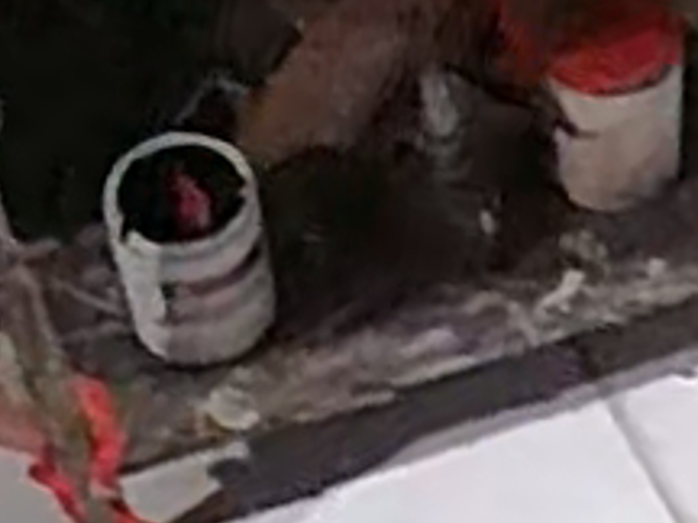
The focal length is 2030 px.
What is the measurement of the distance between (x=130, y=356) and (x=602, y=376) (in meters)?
0.388

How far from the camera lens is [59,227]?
5.043 ft

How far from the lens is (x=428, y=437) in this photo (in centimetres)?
159.3

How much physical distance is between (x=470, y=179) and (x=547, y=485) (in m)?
0.265

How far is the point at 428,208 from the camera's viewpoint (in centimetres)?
146.3

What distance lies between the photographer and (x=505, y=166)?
1.517 metres

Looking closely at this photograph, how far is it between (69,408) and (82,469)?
1.95 inches

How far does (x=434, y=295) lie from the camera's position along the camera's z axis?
57.83 inches

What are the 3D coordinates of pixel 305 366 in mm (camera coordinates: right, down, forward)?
(-31, 75, 1455)

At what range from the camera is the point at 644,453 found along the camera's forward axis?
1.590 metres

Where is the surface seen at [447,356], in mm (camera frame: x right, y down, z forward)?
(72, 70, 1493)

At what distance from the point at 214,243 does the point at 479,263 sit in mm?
202

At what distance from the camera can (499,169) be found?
4.969ft

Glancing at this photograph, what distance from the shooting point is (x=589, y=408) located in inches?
63.55

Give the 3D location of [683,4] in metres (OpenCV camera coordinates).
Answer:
(0.267, -0.205, 1.605)

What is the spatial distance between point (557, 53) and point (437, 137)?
0.113 m

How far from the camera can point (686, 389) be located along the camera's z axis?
1.619m

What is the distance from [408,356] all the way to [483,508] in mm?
159
